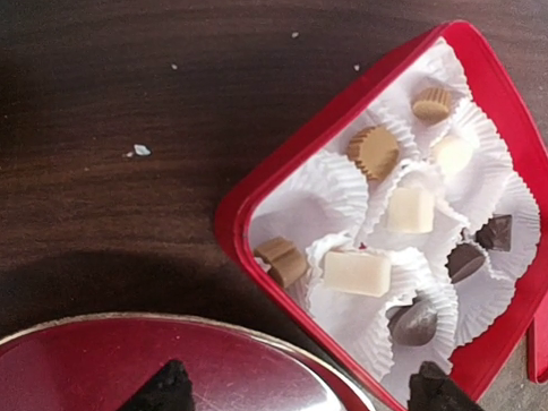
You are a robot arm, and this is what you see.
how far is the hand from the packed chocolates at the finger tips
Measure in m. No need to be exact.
Something like 0.14 meters.
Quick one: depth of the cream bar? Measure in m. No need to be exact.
0.19 meters, roughly.
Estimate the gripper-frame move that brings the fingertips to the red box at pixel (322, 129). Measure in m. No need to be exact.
About 0.01 meters to the right, 0.04 meters up and 0.10 meters forward.
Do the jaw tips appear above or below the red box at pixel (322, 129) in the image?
The jaw tips appear below the red box at pixel (322, 129) in the image.
